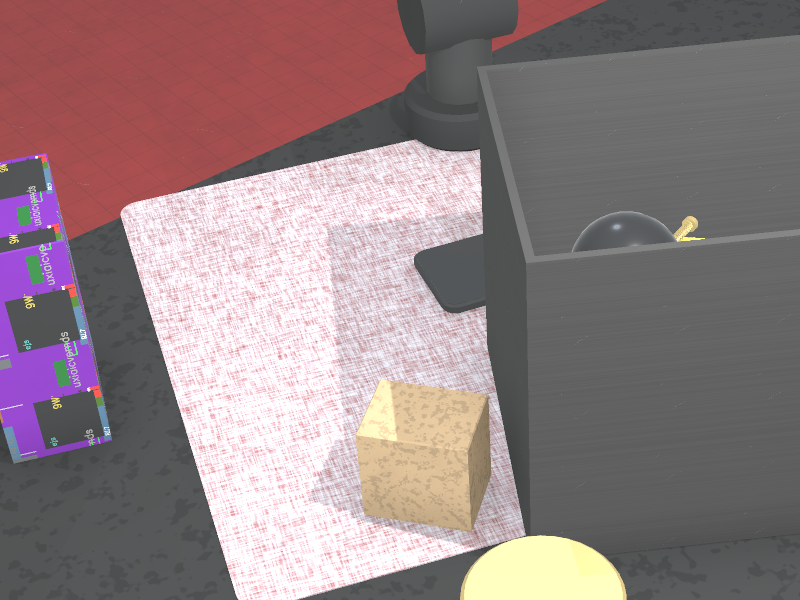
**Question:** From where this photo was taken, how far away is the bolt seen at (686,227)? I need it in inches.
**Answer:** 38 inches

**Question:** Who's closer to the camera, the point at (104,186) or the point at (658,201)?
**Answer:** the point at (658,201)

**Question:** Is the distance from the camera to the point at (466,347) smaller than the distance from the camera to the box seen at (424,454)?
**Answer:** nope

